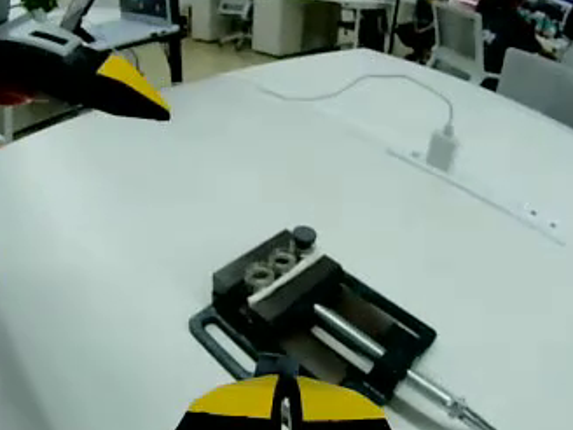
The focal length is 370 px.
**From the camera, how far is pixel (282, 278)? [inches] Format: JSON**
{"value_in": 10.2}

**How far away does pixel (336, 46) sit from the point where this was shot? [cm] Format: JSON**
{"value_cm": 434.7}

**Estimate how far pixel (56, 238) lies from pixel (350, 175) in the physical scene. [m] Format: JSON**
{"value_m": 0.357}

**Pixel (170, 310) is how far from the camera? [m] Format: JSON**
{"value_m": 0.285}

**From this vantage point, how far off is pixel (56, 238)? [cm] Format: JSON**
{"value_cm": 33.5}

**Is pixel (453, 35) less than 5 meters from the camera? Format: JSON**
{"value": true}

